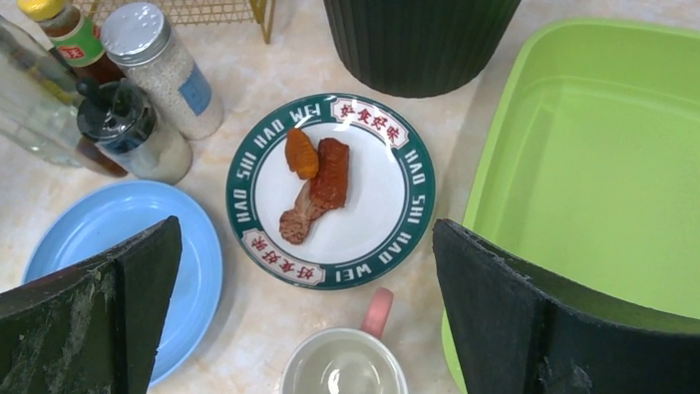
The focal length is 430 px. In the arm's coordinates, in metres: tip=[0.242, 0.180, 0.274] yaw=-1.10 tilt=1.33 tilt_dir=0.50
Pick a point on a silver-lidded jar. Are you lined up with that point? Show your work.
Silver-lidded jar: pixel (145, 47)
Spot straight below the gripper: (347, 323)
Gap right in the image ≈ -0.147 m
Gap up in the image ≈ 0.195 m
Image right, in the arm's axes = (cos(yaw), sin(yaw)) = (cos(-1.10), sin(-1.10)) = (0.454, -0.891)
Image up, in the arm's axes = (-sin(yaw), cos(yaw)) = (0.891, 0.454)
Move = gap right × image right + gap up × image up = -0.147 × (0.454, -0.891) + 0.195 × (0.891, 0.454) = (0.107, 0.220) m
New position = tip + move = (0.242, 0.180) + (0.107, 0.220) = (0.349, 0.400) m
Distance to move = √(0.107² + 0.220²) = 0.245 m
Lined up (within 0.02 m)? 0.245 ≥ 0.02, so no
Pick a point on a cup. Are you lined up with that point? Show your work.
Cup: pixel (342, 370)
Spot straight below the gripper: (347, 323)
Gap right in the image ≈ -0.003 m
Gap up in the image ≈ -0.039 m
Image right, in the arm's axes = (cos(yaw), sin(yaw)) = (cos(-1.10), sin(-1.10)) = (0.454, -0.891)
Image up, in the arm's axes = (-sin(yaw), cos(yaw)) = (0.891, 0.454)
Move = gap right × image right + gap up × image up = -0.003 × (0.454, -0.891) + (-0.039) × (0.891, 0.454) = (-0.036, -0.015) m
New position = tip + move = (0.242, 0.180) + (-0.036, -0.015) = (0.206, 0.165) m
Distance to move = √((-0.036)² + (-0.015)²) = 0.039 m
Lined up (within 0.02 m)? 0.039 ≥ 0.02, so no
